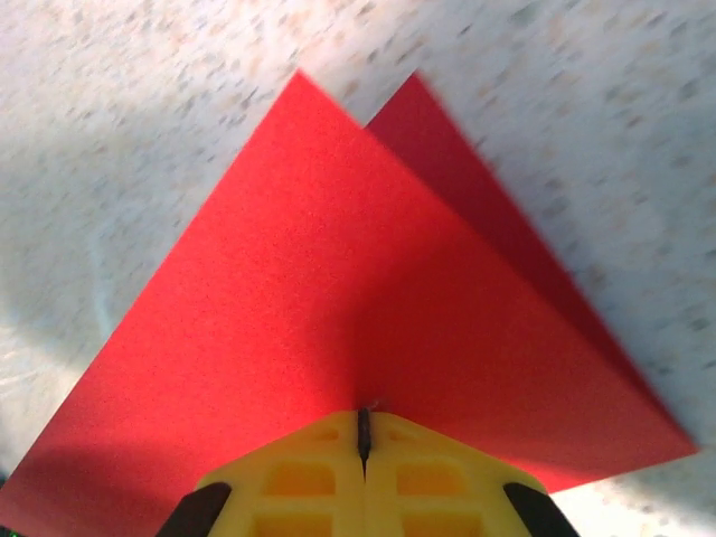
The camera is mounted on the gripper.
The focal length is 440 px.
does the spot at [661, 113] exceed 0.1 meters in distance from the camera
No.
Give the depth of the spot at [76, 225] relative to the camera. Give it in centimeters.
22.3 centimeters.
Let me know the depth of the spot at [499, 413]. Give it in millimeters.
94 millimeters.
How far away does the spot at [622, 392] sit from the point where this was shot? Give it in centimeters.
8.3 centimeters.
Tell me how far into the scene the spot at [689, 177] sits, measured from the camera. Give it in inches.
2.9 inches.
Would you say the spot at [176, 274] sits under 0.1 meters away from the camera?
No.
